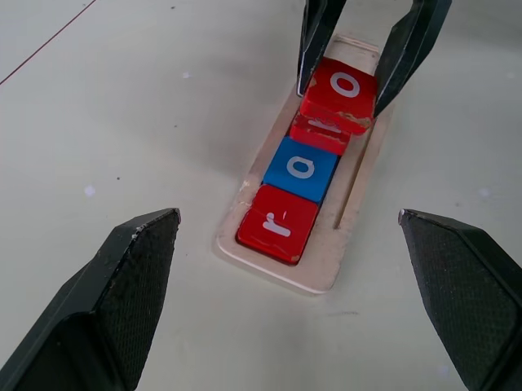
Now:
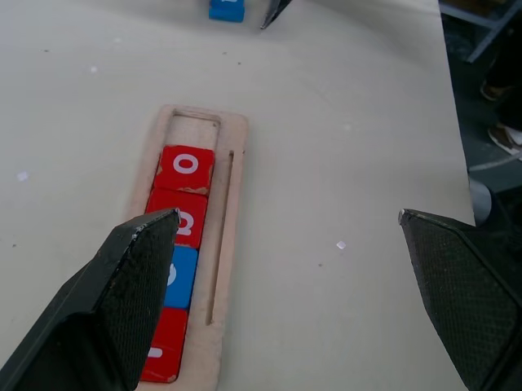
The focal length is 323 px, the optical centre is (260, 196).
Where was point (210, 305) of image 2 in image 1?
[340, 212]
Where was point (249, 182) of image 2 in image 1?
[399, 113]
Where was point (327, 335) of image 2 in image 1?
hidden
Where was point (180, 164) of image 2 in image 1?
[335, 81]
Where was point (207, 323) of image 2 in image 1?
[334, 228]
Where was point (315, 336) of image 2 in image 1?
hidden
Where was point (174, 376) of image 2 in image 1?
[297, 257]
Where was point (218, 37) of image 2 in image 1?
out of view
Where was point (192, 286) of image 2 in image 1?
[327, 188]
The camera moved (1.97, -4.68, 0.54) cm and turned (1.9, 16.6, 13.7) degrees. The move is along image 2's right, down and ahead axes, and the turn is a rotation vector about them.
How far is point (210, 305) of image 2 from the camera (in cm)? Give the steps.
Same point in image 1: (340, 212)
Lens distortion: small
Corrected for the turn = (340, 212) rotated by (-1.9, -16.6, -13.7) degrees = (248, 214)
Shift in y = 214 - 305 = -91 px
Pixels from centre = 214 - 196 = 18 px
Depth = (focal length * move down - pixels from centre * move ahead) / shift = (323 * (-4.68) - 18 * 0.54) / (-91) = (-1511.64 - 9.72) / (-91) = -1521.36 / (-91) = 16.7 cm
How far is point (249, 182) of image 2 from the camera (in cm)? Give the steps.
Same point in image 1: (399, 113)
Lens distortion: small
Corrected for the turn = (399, 113) rotated by (-1.9, -16.6, -13.7) degrees = (278, 112)
Shift in y = 112 - 182 = -70 px
Pixels from centre = 112 - 196 = -84 px
Depth = (focal length * move down - pixels from centre * move ahead) / shift = (323 * (-4.68) - (-84) * 0.54) / (-70) = (-1511.64 - (-45.36)) / (-70) = -1466.28 / (-70) = 20.9 cm
